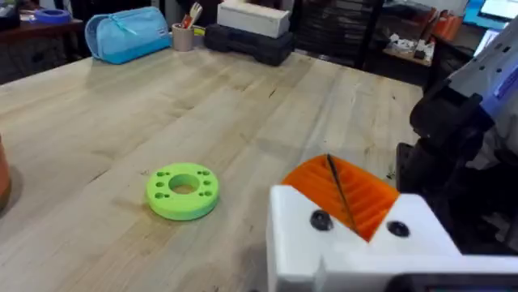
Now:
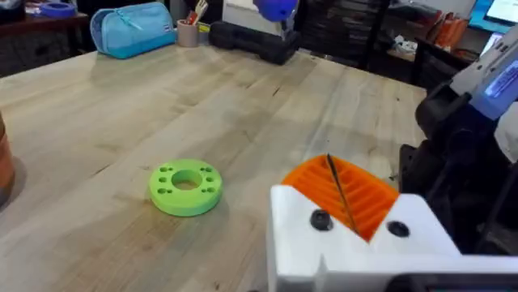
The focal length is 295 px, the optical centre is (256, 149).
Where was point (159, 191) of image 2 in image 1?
[156, 195]
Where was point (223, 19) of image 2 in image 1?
[218, 22]
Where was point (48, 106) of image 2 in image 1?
[44, 113]
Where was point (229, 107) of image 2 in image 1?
[225, 110]
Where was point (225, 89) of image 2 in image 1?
[221, 92]
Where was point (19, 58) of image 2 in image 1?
[15, 66]
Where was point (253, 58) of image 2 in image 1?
[249, 60]
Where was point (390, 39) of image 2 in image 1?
[385, 38]
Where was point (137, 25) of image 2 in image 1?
[132, 30]
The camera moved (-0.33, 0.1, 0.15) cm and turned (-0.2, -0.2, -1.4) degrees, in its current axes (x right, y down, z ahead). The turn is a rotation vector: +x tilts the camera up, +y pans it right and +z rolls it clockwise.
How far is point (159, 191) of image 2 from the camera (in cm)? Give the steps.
Same point in image 1: (156, 195)
Lens distortion: small
With the camera's turn undone = (156, 195) rotated by (0.2, 0.2, 1.4) degrees = (156, 191)
Parallax in x = 156 − 159 = -3 px, too small to triangulate
Depth by eye ≈ 35.3 cm
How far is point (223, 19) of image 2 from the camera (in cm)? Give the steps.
Same point in image 1: (218, 22)
Lens distortion: small
With the camera's turn undone = (218, 22) rotated by (0.2, 0.2, 1.4) degrees = (222, 20)
Parallax in x = 222 − 223 = -1 px, too small to triangulate
Depth by eye ≈ 85.1 cm
